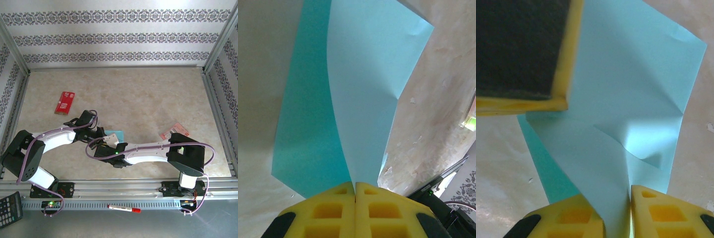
am I lined up on the paper seen at (630, 84) to within 0.02 meters
Answer: no
Along the line the hand is pointing, how far ahead of the fingertips does the paper seen at (630, 84) lie? Answer in m. Digits only.
Answer: 0.057
